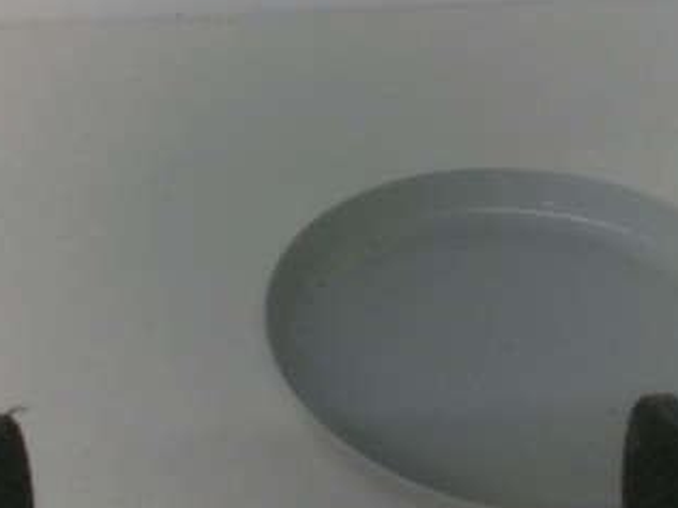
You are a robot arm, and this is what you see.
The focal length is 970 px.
point column 436, row 382 camera depth	338 millimetres
range to point column 627, row 236	406 millimetres
distance from camera to point column 245, row 168	458 millimetres
